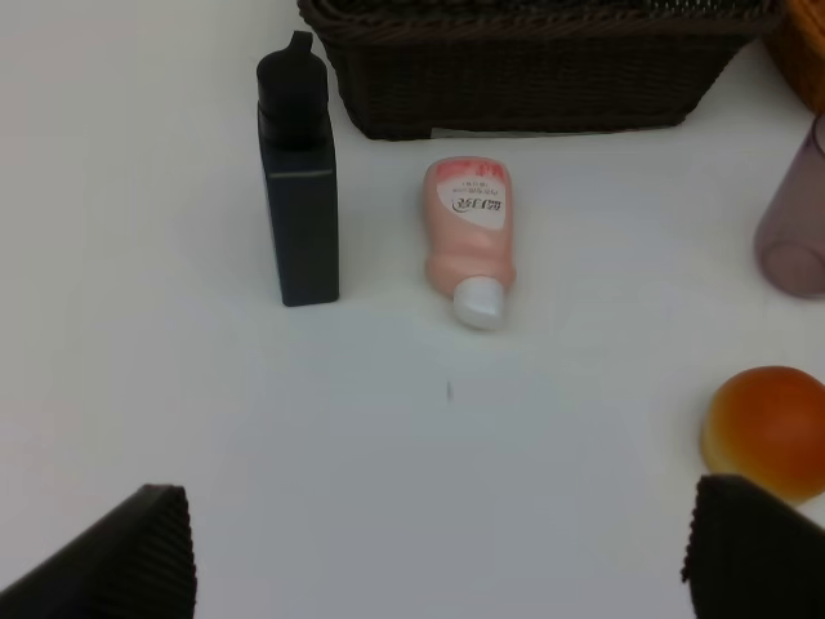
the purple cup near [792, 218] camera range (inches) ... 18
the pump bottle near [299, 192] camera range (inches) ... 15
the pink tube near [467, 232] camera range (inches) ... 18
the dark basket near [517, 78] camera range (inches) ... 19
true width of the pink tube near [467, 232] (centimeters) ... 5
